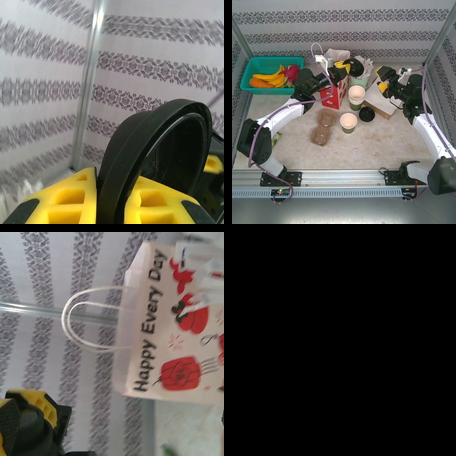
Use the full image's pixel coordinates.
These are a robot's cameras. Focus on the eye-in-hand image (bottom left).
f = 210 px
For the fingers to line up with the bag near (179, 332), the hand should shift 8.0 cm to the right.
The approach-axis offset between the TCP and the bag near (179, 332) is 18.6 cm.
